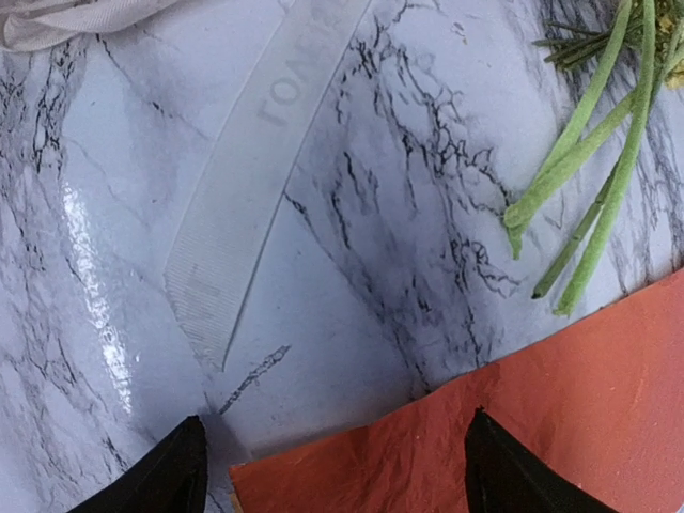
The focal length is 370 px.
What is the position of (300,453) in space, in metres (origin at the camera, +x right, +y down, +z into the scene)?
(-0.010, 0.059, 0.098)

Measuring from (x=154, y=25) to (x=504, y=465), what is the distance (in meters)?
0.16

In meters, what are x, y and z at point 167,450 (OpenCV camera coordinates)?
(-0.039, 0.046, 0.073)

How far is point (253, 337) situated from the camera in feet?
0.33

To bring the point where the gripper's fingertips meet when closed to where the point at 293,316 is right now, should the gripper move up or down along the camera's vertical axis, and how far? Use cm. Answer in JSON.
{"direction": "up", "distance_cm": 3.4}

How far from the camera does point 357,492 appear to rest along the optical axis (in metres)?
0.10

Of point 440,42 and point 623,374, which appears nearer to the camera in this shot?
point 440,42

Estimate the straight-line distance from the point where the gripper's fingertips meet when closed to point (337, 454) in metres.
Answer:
0.01

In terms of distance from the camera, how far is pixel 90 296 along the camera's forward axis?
8.8 cm

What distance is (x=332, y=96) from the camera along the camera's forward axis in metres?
0.11

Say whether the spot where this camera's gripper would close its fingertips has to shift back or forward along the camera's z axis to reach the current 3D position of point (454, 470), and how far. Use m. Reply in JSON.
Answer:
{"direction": "forward", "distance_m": 0.020}

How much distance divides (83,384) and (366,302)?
88mm

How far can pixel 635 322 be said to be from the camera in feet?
0.49

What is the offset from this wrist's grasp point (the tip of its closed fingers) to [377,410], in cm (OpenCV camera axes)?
(1.3, -0.2, 1.6)

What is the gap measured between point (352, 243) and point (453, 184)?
0.04 meters

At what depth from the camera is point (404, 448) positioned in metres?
0.11

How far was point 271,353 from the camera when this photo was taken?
10.1cm

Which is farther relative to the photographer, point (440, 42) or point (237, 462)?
point (440, 42)

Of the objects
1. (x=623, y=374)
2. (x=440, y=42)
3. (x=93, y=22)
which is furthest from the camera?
(x=623, y=374)

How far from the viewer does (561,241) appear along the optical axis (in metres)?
0.14

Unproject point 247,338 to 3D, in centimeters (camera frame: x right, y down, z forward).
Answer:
(-2.4, 2.4, 10.0)

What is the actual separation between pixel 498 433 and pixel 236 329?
75 mm

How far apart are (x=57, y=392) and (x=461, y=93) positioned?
169mm

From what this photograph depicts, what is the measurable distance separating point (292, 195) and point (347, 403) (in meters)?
0.07

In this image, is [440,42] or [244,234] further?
[440,42]

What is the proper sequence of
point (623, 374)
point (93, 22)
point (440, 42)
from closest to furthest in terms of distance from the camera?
point (93, 22), point (440, 42), point (623, 374)

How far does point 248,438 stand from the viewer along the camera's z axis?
0.10 m
